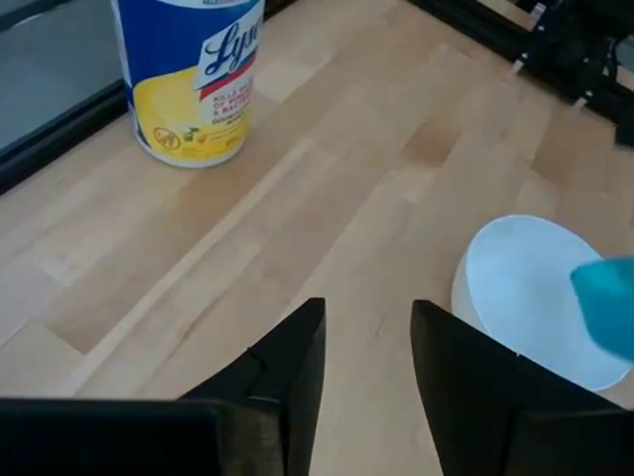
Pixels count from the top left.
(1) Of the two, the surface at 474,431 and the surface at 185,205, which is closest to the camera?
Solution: The surface at 474,431
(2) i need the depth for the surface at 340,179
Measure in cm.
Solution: 43.7cm
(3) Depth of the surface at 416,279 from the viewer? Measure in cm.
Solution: 39.4cm
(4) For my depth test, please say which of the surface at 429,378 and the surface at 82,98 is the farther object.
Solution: The surface at 82,98
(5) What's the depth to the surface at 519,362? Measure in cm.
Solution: 7.0cm
